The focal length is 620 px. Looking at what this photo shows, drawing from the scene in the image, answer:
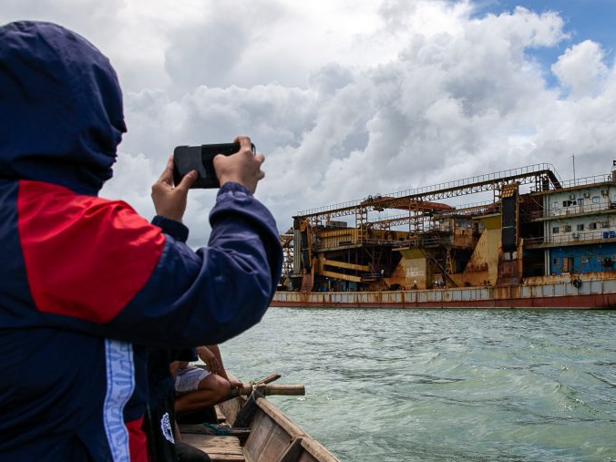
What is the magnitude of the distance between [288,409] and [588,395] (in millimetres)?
5041

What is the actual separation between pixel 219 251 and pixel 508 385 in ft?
36.5

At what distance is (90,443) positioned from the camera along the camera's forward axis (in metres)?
1.17

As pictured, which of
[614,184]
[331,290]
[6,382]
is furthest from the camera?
[331,290]

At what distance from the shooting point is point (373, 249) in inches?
2143

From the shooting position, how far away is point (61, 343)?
1.14 meters

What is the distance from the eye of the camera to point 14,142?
3.95 feet

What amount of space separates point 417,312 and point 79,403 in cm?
4131

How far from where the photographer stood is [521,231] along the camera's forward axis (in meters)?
41.5

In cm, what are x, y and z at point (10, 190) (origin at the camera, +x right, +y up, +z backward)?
(-55, 7, -117)

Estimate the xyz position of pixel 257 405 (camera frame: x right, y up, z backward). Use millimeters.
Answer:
(-493, -1720, -6087)

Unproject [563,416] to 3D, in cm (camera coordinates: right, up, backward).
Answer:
(363, -264, -863)

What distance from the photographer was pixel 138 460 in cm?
131

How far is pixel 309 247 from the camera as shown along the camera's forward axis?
2276 inches

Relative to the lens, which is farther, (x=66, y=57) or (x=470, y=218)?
(x=470, y=218)

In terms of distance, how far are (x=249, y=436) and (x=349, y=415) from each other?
375 centimetres

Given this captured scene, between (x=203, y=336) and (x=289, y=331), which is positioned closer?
(x=203, y=336)

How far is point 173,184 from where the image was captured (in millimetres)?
1747

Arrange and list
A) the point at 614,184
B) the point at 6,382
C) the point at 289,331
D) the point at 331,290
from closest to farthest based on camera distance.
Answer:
the point at 6,382
the point at 289,331
the point at 614,184
the point at 331,290

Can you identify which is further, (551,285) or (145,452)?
(551,285)

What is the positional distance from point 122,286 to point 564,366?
45.3ft

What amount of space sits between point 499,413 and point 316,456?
5.67 metres

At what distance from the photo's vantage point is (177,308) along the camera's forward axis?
1172 millimetres
